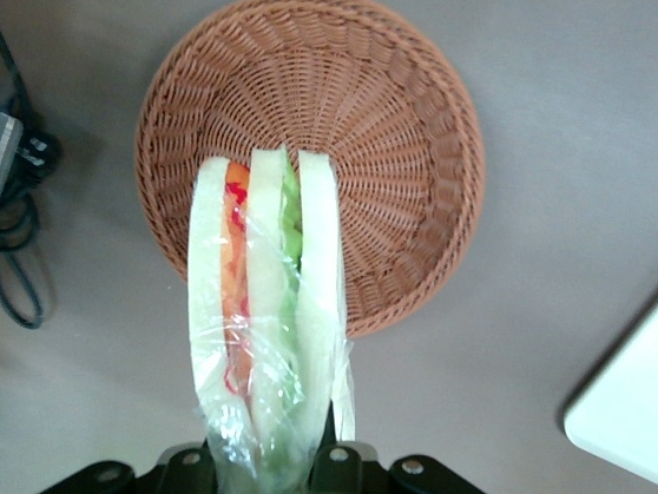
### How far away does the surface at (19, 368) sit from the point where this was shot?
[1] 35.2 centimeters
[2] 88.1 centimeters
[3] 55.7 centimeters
3

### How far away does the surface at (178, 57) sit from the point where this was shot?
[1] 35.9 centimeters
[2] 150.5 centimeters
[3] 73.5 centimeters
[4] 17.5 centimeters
1

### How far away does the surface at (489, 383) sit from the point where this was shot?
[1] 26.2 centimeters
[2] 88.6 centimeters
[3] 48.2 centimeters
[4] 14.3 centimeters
3

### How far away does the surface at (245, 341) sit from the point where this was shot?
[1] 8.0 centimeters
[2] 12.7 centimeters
2

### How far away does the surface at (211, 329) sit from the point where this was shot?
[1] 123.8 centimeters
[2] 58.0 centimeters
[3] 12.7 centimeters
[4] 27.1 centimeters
3

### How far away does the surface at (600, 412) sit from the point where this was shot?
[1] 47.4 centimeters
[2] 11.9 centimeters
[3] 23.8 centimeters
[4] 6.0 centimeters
1

